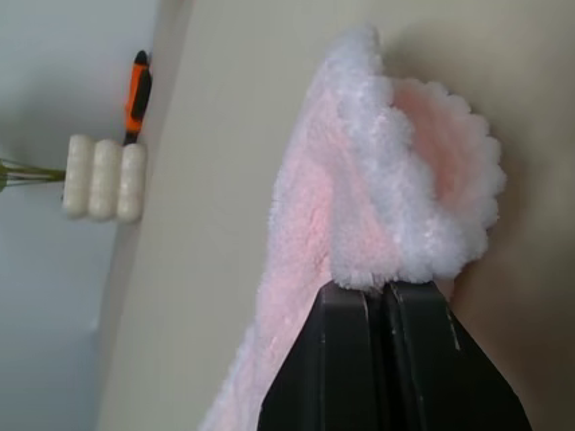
Compute the depth of the point at x=383, y=130 in camera coordinates.
It's roughly 8.9 centimetres from the lens.
Looking at this photo, what's the depth of the towel at x=413, y=185?
It's 8.3 centimetres away.
What's the length of the vector from the point at x=370, y=62 to the towel at x=413, y=185?
About 3.0 centimetres apart.
between the point at x=370, y=62 and the point at x=571, y=294 which is further from camera
Farther: the point at x=370, y=62
Of the point at x=144, y=102 and the point at x=516, y=58, which is a longer way from the camera?
The point at x=144, y=102 lies farther out.
I'd like the distance from the camera to the point at x=419, y=206.
Looks like 8.1 centimetres.
